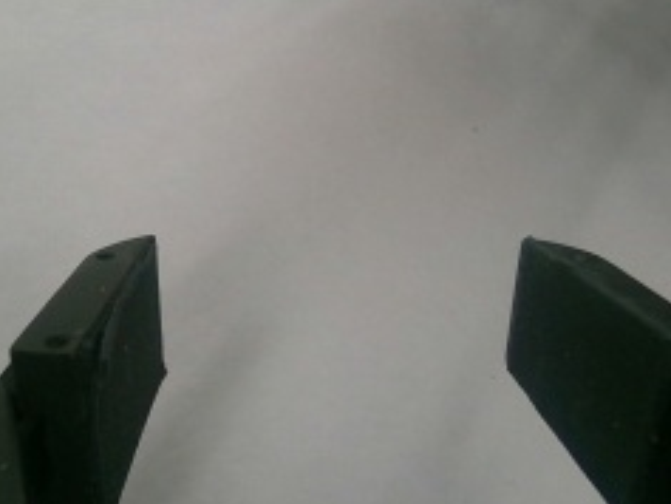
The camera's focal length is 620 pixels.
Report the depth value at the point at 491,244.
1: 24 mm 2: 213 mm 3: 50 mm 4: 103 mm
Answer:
2: 213 mm
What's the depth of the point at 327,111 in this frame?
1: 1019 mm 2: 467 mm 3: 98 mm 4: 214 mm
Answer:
4: 214 mm
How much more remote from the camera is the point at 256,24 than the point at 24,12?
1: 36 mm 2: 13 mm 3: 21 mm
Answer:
1: 36 mm
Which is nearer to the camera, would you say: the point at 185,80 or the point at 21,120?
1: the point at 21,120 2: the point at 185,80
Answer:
1: the point at 21,120
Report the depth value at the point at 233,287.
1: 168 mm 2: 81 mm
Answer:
1: 168 mm
